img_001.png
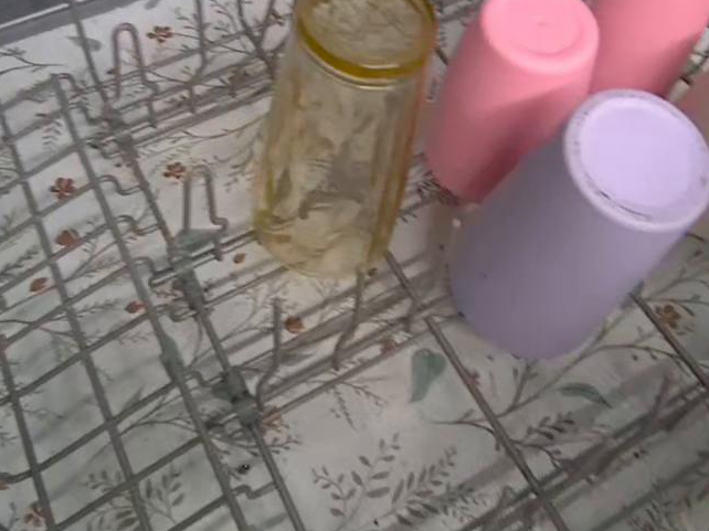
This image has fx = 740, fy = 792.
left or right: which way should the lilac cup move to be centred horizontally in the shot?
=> left
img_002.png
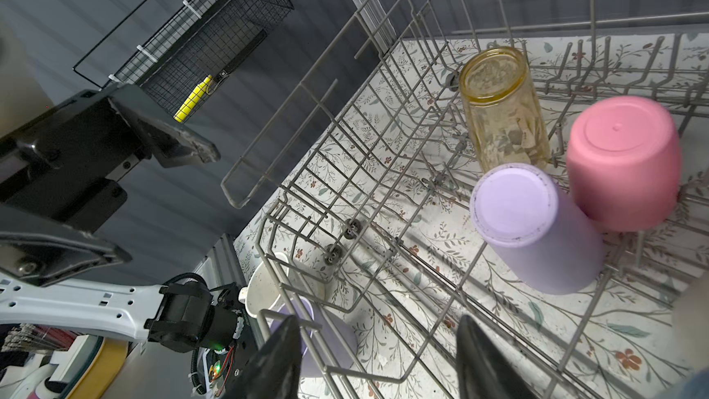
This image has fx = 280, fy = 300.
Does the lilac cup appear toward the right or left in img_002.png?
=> right
